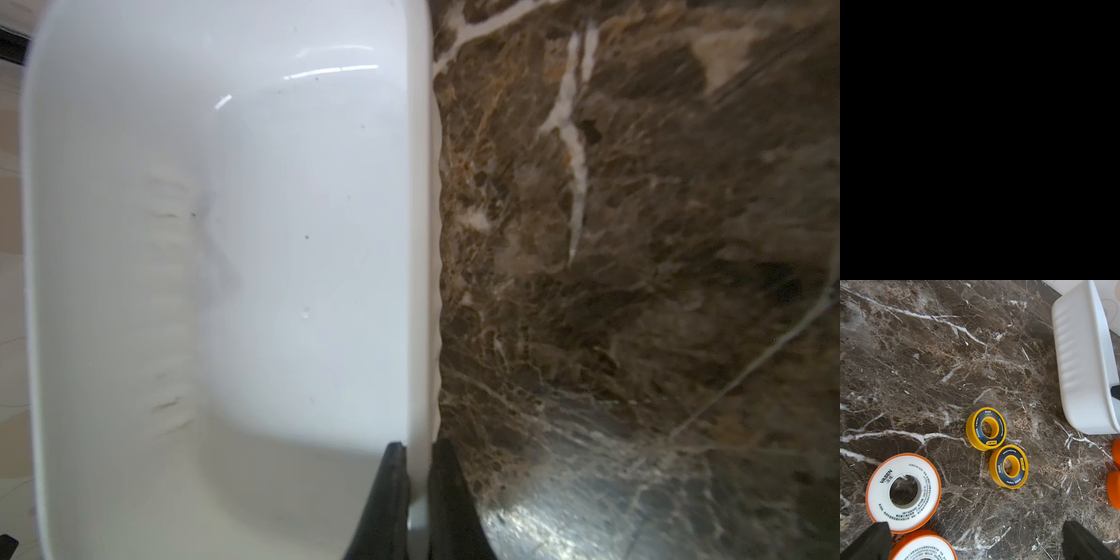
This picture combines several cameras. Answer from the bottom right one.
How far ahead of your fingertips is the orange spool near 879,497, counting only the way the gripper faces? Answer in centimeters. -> ~7.0 centimeters
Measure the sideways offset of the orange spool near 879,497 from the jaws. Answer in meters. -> Left: 0.092 meters
